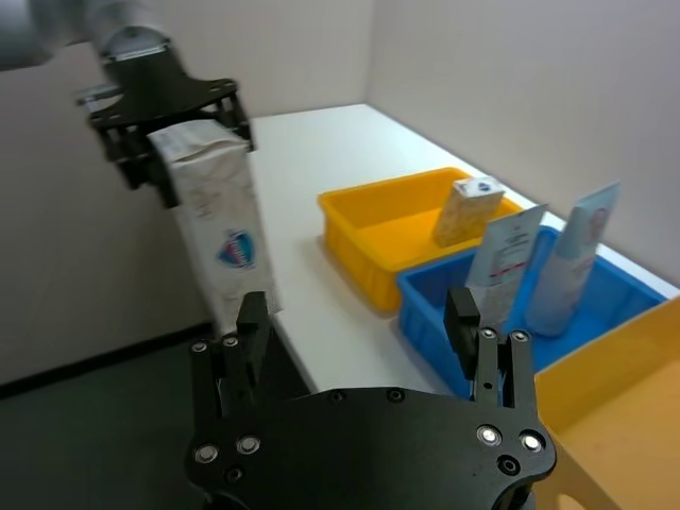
How far does point (33,53) lie from the point of view of this shot? Answer in inches. Roughly is fine. Digits only.
14
What's the distance to point (372,67) from the camera position? Answer in inches. Roughly is fine. Digits only.
40
What's the 3D distance point (33,53) to point (38,174)? Answer in inches. Roughly is fine. Digits only.
23
